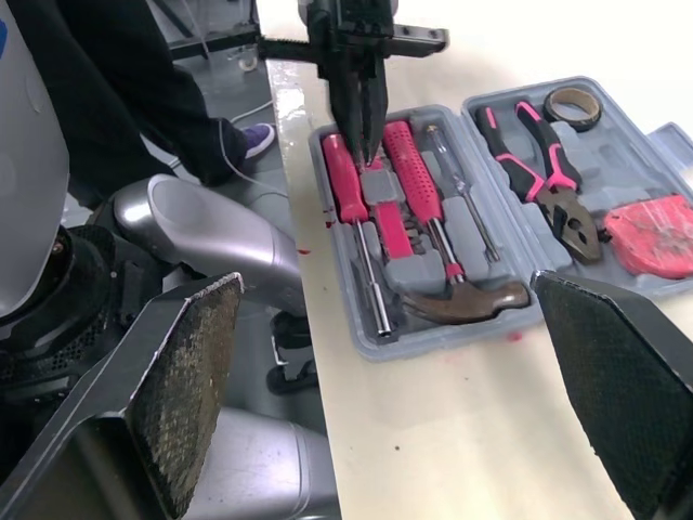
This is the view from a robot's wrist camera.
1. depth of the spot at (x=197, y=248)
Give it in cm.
Approximately 41.3cm
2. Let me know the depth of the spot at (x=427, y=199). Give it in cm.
Approximately 29.1cm
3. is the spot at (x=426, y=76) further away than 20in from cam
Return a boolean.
False
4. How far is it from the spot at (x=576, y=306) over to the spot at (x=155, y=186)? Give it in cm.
Approximately 39.6cm
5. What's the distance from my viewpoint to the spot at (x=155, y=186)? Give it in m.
Approximately 0.398m
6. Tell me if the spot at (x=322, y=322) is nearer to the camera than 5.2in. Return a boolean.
False
